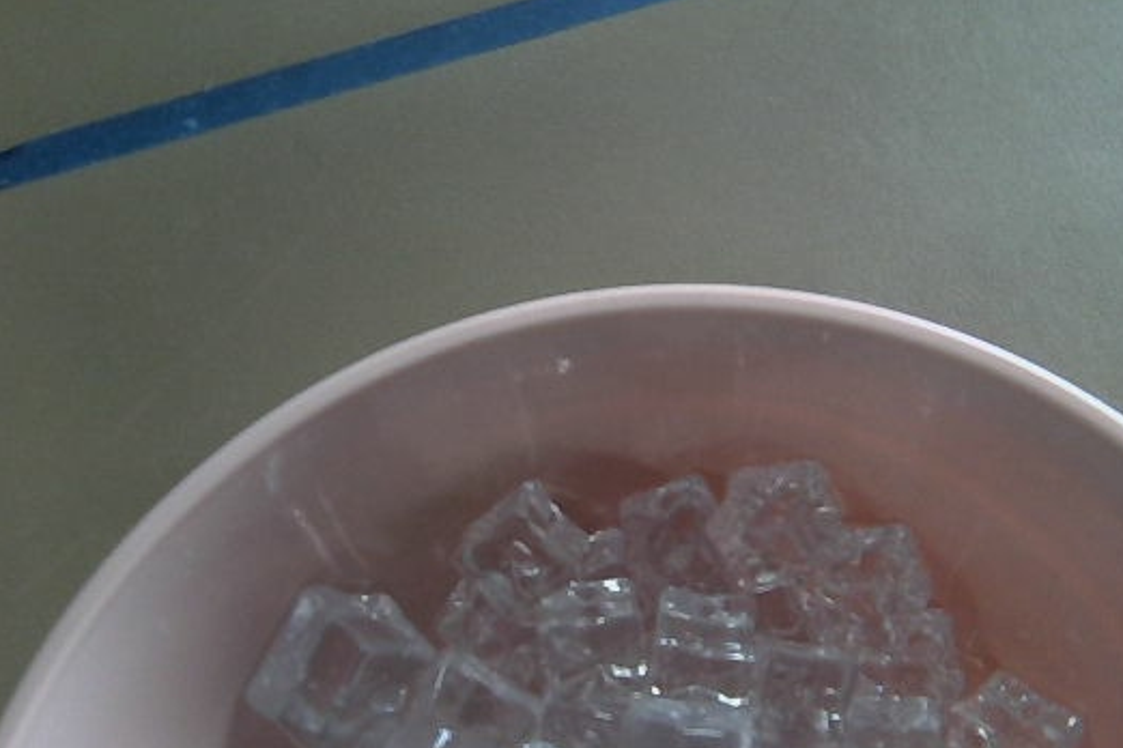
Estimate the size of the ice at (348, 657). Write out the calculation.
Physical size ≈ 3.1 cm
Edges: (300, 743), (385, 595)
Size in pixels = √((385 − 300)² + (743 − 595)²) = 171 px
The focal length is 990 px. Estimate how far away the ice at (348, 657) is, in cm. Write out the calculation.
Depth = focal length × physical size ÷ size in pixels = 990 × 3.1 ÷ 171 = 17.9 cm
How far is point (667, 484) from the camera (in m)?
0.19
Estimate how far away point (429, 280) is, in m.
0.24
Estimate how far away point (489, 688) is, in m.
0.19
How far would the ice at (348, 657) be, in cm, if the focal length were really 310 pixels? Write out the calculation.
Depth = focal length × physical size ÷ size in pixels = 310 × 3.1 ÷ 171 = 5.6 cm
